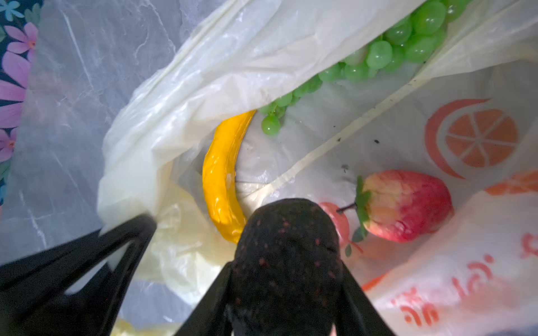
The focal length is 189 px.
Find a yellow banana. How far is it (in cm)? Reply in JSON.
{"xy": [221, 174], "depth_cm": 18.5}
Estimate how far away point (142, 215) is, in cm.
13.0
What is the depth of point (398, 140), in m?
0.172
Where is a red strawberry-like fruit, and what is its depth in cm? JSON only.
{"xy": [405, 203], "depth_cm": 13.3}
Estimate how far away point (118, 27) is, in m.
0.257
